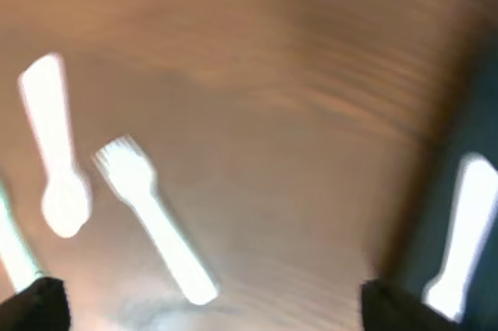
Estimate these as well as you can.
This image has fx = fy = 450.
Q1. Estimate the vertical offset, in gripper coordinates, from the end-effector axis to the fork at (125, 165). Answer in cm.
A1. Down 12.5 centimeters

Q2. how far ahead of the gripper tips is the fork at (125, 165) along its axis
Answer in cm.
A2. Approx. 28.6 centimeters

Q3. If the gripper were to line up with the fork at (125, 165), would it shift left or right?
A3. Left

